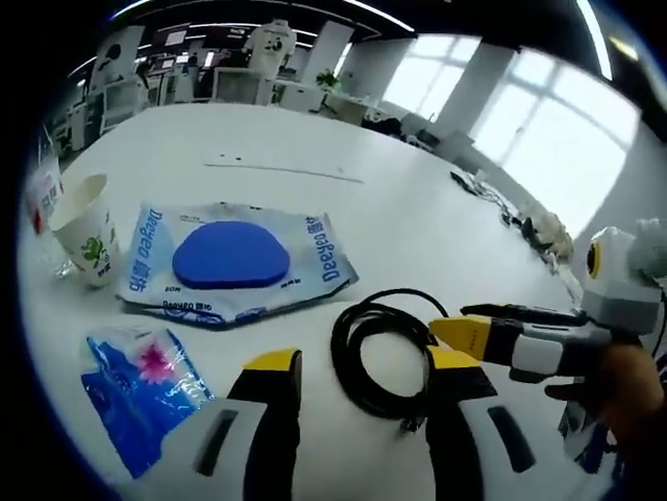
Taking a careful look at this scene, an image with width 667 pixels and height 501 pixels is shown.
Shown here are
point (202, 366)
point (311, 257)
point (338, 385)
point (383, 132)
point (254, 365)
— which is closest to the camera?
point (254, 365)

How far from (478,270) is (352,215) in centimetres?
24.8

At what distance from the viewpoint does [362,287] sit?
0.226 meters

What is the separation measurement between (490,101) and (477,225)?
250.3 cm

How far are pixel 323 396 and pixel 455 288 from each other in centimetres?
23.4

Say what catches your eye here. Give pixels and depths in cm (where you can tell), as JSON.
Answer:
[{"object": "coiled black cable", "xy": [377, 357]}, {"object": "white table", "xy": [313, 198], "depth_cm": 30.7}, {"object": "paper cup", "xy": [89, 228]}, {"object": "pink flower", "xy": [155, 361]}]

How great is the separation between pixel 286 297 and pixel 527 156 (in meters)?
2.523

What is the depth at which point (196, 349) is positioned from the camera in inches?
4.68

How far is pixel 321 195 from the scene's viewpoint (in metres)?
0.323

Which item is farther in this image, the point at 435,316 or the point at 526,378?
the point at 435,316

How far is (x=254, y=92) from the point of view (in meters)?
1.205

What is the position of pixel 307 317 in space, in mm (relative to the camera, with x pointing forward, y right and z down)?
(179, -41, 51)

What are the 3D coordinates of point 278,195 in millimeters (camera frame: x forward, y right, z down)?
(282, -106, -85)

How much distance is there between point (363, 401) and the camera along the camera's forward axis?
140mm

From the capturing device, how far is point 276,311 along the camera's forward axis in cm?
16.8

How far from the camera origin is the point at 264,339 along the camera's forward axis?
150mm

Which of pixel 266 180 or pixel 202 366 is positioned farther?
pixel 266 180

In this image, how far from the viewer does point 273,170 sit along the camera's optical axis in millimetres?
328
